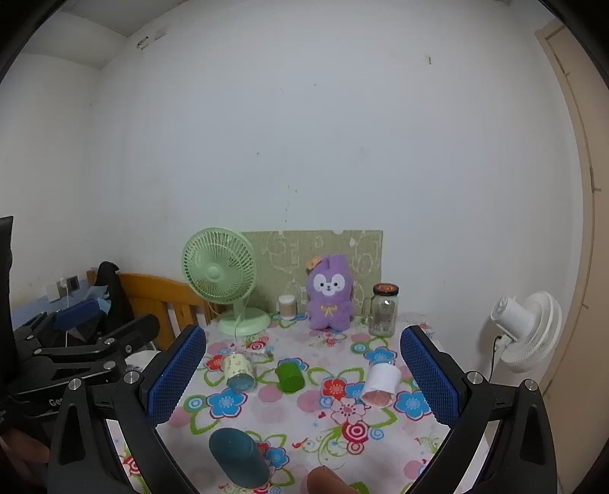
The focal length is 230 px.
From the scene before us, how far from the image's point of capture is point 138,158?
30.14 inches

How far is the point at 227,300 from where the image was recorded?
0.63m

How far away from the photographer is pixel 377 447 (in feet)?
0.89

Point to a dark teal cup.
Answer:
(240, 458)

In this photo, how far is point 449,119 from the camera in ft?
1.84

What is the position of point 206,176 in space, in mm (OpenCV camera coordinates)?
(-339, -295, 740)

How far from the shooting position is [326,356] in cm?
55.1

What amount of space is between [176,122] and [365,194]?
76.8cm

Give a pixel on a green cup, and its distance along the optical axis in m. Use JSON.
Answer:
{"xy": [290, 376], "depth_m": 0.419}

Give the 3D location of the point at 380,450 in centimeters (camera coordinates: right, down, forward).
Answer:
(12.4, 30.3, 26.6)

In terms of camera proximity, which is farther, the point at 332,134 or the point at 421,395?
the point at 332,134

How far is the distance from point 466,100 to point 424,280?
67.5 centimetres

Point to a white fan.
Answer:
(527, 331)

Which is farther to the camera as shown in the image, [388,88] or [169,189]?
[169,189]

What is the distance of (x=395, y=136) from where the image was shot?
61.6 cm

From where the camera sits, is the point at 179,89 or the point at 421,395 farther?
the point at 179,89

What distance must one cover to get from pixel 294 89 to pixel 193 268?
0.65 meters

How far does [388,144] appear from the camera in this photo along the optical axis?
24.65 inches

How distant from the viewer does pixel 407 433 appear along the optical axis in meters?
0.29

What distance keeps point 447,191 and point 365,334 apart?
1.690 ft
